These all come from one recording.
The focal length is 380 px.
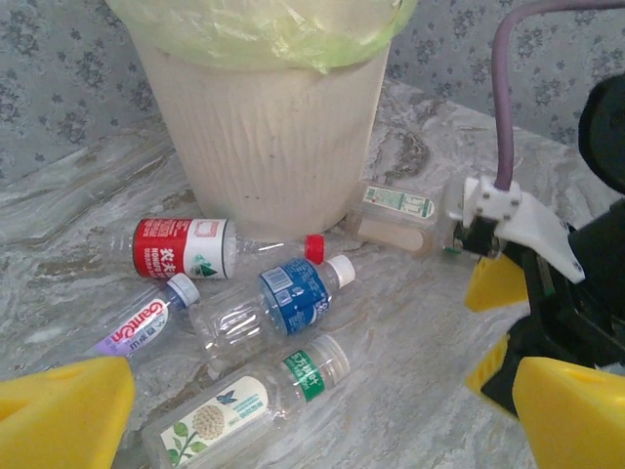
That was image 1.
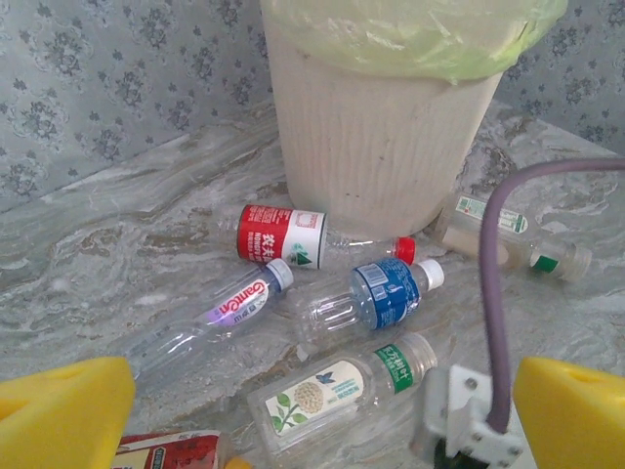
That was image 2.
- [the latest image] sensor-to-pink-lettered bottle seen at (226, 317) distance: 35.2 cm
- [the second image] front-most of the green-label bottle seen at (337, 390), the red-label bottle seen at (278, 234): the green-label bottle
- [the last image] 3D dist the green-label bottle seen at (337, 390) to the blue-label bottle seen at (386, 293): 10.2 cm
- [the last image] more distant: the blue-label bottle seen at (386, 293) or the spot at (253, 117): the spot at (253, 117)
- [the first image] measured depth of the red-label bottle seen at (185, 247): 37.8 cm
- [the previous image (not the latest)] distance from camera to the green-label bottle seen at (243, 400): 28.3 cm
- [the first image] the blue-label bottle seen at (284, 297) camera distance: 34.0 cm
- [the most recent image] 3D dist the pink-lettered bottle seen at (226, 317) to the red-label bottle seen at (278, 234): 10.2 cm
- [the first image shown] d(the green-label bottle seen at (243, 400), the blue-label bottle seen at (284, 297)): 9.2 cm
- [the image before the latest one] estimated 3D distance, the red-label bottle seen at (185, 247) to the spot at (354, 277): 17.1 cm
